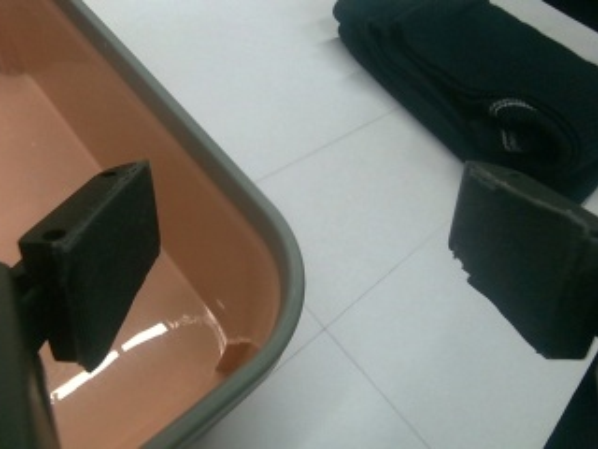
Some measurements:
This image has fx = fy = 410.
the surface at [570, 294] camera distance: 76 mm
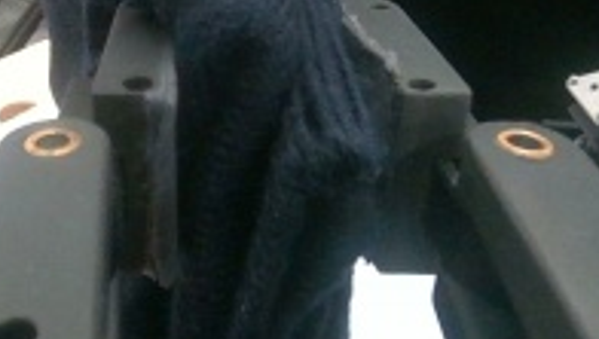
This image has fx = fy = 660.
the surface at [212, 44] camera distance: 86 mm
